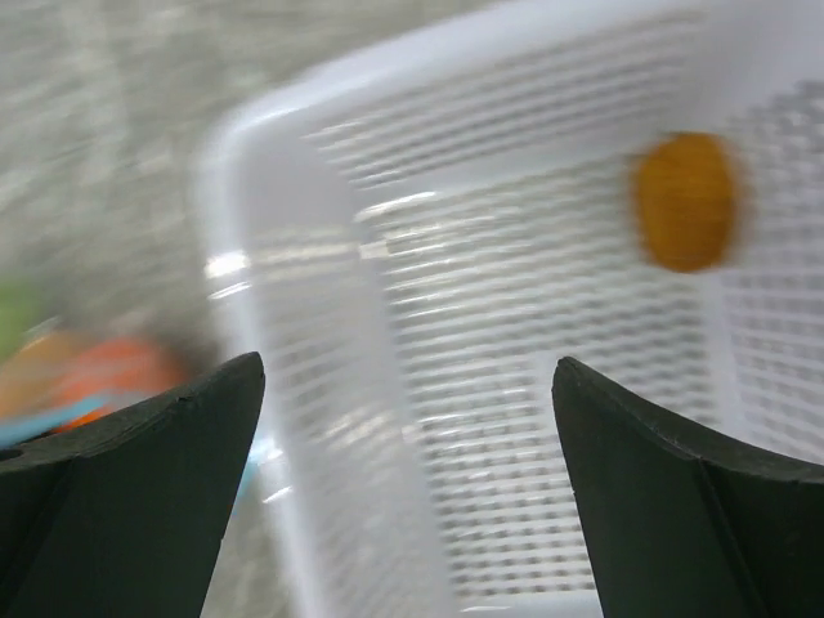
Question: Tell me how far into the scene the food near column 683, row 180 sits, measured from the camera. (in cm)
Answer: About 22.8cm

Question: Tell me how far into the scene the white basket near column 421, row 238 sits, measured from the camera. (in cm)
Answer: About 30.9cm

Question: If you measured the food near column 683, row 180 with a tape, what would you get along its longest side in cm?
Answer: About 6.3cm

